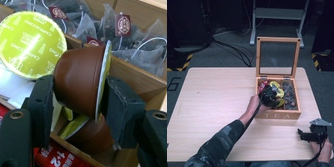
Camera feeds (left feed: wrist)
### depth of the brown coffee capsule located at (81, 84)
about 0.084 metres

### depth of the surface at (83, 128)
about 0.120 metres

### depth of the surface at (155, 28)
about 0.160 metres

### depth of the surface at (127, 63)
about 0.126 metres

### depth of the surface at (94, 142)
about 0.123 metres

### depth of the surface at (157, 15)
about 0.158 metres

